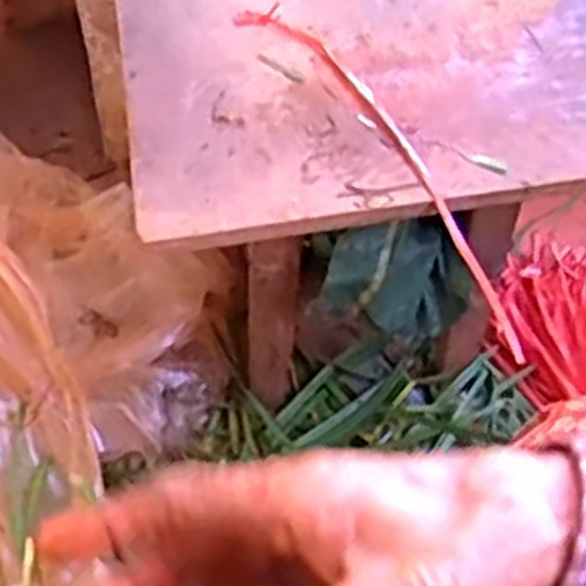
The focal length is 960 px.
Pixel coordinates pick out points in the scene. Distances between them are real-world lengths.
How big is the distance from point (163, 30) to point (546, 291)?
19.83 inches

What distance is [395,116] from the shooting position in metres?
0.677

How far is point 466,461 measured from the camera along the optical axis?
0.291 meters

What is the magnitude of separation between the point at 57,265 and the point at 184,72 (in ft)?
1.279

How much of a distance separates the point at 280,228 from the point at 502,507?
1.162ft

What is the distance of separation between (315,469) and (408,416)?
639 millimetres

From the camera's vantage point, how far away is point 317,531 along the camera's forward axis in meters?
0.285

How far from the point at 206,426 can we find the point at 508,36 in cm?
47.5

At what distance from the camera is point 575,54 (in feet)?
2.428

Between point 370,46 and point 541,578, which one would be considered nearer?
point 541,578

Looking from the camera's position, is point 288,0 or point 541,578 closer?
point 541,578

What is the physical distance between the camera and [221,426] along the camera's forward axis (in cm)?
96.1

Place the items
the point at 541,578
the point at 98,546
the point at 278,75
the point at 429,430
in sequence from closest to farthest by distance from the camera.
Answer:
1. the point at 541,578
2. the point at 98,546
3. the point at 278,75
4. the point at 429,430

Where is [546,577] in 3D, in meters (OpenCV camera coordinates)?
(0.070, 0.078, 0.276)

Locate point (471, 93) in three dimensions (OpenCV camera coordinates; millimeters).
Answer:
(134, -150, 701)

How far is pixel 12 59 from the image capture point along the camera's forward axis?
144.5 cm

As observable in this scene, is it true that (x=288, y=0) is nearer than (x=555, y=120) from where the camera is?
No

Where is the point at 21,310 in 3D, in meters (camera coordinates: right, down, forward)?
(-0.215, 0.012, 0.783)

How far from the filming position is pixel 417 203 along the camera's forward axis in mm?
619

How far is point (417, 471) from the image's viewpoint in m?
0.290

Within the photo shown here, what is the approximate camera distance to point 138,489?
1.002ft

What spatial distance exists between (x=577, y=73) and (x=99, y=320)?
1.772 feet

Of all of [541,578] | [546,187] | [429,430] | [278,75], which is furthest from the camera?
[429,430]
